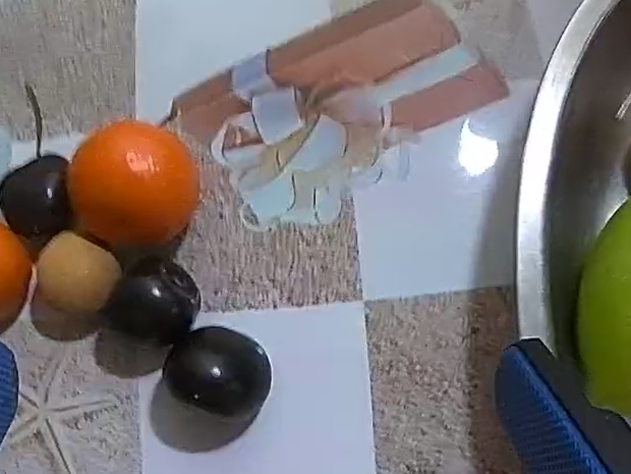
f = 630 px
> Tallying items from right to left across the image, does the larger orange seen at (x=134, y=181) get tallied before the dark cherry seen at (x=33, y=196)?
yes
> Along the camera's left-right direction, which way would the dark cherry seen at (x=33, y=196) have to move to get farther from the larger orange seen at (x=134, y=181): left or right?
left
